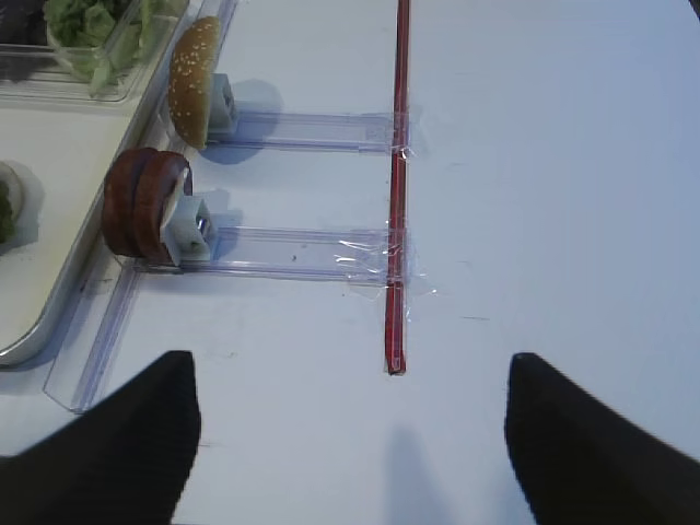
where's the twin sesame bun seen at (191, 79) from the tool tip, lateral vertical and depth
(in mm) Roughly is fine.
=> 97 left / 48 up / 247 forward
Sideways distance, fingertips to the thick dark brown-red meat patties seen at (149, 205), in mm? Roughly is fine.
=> 111 left
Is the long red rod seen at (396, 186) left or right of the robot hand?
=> right
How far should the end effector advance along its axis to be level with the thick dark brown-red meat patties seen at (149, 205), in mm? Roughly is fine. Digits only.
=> 184
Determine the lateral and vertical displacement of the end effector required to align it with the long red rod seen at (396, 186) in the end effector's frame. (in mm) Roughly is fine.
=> 33 right / 26 down
